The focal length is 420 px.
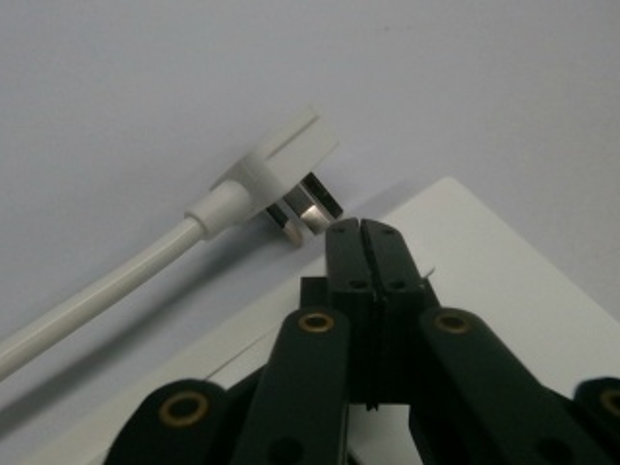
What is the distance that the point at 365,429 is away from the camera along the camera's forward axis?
79mm

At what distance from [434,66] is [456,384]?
20.0 centimetres

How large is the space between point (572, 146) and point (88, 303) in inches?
8.45

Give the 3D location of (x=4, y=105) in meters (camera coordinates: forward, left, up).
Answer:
(0.162, 0.117, 0.049)

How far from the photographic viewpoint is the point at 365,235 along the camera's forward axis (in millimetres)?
101

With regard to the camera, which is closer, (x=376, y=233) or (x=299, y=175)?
(x=376, y=233)

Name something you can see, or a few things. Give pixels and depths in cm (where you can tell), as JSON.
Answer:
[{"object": "white plug", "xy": [279, 169], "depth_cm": 12.1}, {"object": "thick white cable", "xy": [51, 328]}]

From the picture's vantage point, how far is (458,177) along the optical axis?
0.177m

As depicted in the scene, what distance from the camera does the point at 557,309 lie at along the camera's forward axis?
12.0cm

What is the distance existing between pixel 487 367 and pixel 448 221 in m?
0.077

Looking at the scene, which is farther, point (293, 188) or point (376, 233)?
point (293, 188)

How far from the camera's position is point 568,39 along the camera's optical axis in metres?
0.258

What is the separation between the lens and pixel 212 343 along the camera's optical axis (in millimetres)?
100

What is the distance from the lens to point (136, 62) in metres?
0.186

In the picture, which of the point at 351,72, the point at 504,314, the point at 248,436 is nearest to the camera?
the point at 248,436

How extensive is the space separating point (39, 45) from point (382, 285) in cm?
19.0

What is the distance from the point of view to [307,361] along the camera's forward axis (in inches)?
2.46

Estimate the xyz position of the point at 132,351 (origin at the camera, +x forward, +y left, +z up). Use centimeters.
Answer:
(12.0, 5.1, -3.4)
